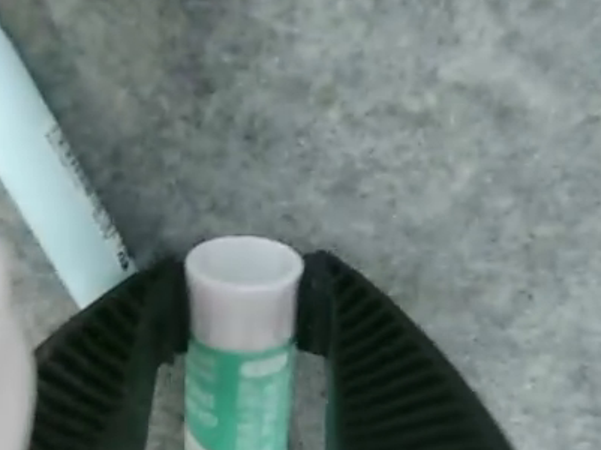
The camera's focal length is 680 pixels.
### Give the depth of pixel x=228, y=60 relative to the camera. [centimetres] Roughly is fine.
11

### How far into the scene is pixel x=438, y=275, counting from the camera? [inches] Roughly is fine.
5

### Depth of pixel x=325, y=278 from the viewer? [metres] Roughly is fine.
0.12

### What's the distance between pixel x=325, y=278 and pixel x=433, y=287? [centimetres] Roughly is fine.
2

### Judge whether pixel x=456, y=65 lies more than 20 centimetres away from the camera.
no

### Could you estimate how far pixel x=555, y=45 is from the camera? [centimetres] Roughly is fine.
11

